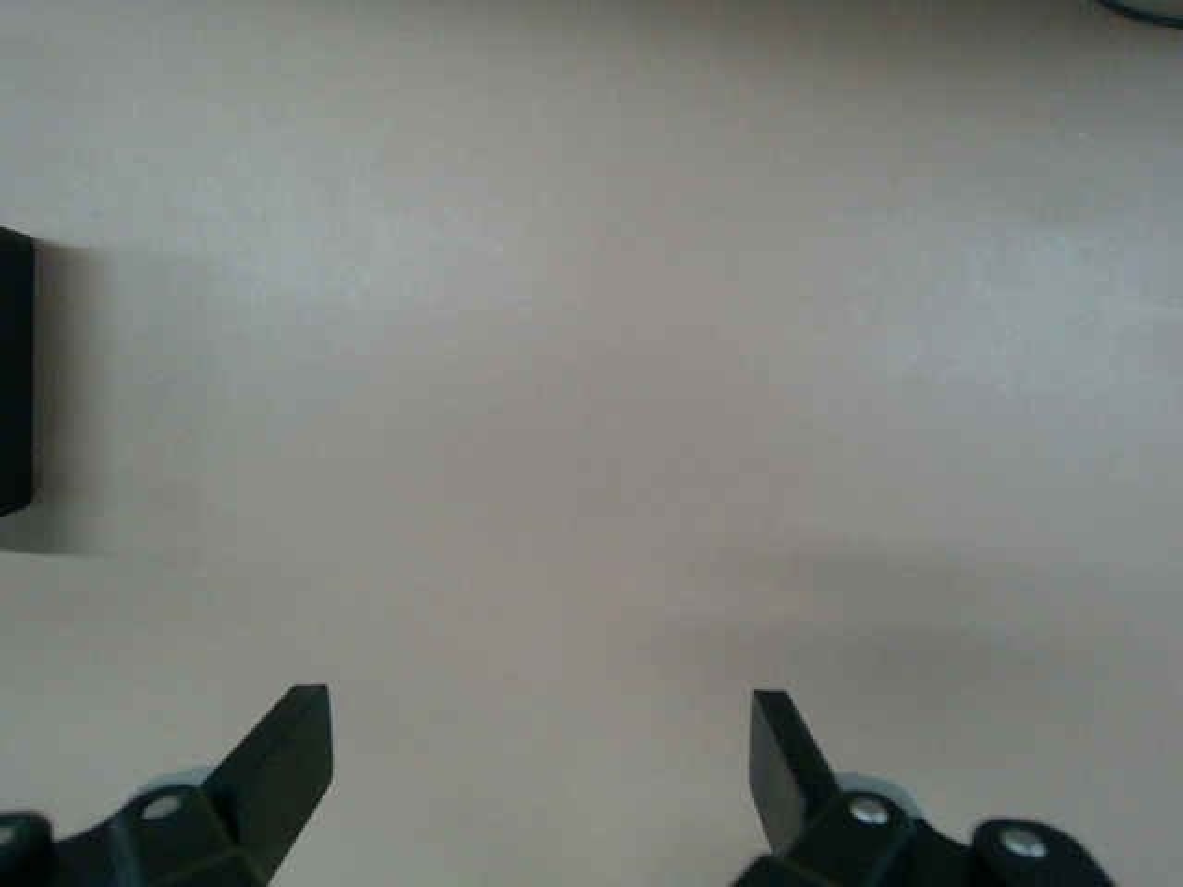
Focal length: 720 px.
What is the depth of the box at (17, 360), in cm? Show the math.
Physical span ≈ 21.9 cm
Opposite edges: (17, 233), (17, 510)
Apparent span = 510 - 233 = 277 px
Depth = focal length * physical span / apparent span = 720 * 21.9 / 277 = 56.9 cm
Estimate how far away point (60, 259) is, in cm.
57.2
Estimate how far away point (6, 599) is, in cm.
60.3
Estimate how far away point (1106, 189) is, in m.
0.56
